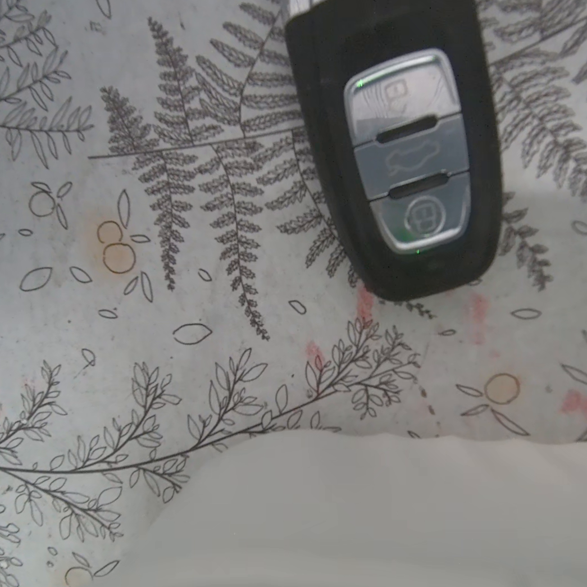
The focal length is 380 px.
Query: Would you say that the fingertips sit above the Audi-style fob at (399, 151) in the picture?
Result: No.
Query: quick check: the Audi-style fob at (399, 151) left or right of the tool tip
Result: Right.
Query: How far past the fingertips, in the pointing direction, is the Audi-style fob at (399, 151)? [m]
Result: Approx. 0.023 m.
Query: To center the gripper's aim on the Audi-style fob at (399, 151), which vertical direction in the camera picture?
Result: Up.
